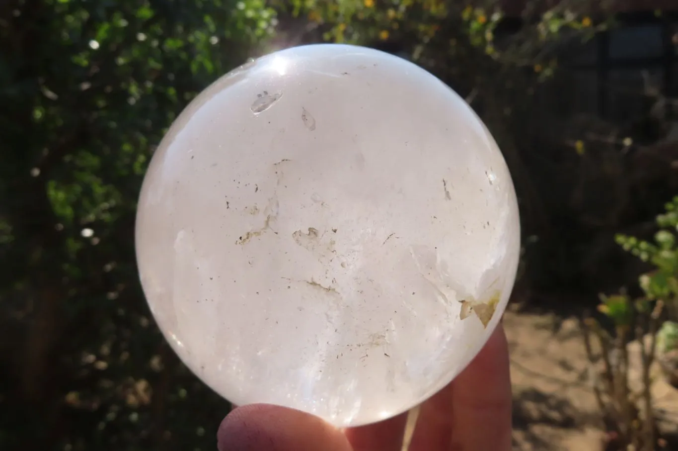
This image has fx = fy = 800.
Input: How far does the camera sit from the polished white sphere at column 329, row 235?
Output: It's 161mm away.
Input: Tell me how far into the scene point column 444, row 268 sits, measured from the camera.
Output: 167mm or so.
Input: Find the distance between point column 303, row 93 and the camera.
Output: 170mm or so.
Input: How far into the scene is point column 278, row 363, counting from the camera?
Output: It's about 168mm away.
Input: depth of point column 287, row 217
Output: It's roughly 162mm from the lens.
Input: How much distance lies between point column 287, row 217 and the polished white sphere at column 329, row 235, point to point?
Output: Somewhere around 9mm.
